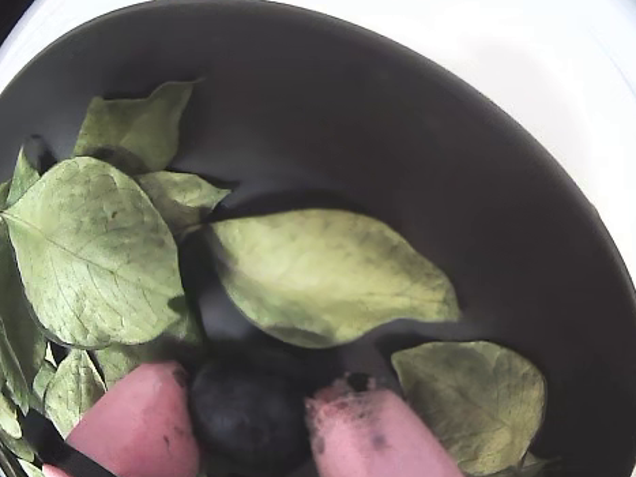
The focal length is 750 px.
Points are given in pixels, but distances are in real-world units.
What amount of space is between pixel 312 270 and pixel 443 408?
34 millimetres

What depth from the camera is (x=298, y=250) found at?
0.418ft

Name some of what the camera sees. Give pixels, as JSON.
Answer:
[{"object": "bowl", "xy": [455, 131]}]

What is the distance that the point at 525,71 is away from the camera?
125mm

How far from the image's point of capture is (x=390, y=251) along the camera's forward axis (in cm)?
12.7

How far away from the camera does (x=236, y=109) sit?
0.13 meters

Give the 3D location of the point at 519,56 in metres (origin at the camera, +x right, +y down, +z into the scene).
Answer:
(0.035, -0.032, 0.125)

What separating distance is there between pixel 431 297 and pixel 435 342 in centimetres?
1.1

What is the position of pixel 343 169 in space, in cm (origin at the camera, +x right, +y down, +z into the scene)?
(0.4, -1.2, 12.9)

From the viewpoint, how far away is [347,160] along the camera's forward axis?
12.8 centimetres

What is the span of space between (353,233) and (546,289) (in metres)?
0.04

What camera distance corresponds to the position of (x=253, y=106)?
0.432ft

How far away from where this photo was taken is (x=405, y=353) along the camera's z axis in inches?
5.14

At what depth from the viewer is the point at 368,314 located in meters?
0.12

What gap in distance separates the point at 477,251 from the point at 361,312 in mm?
23
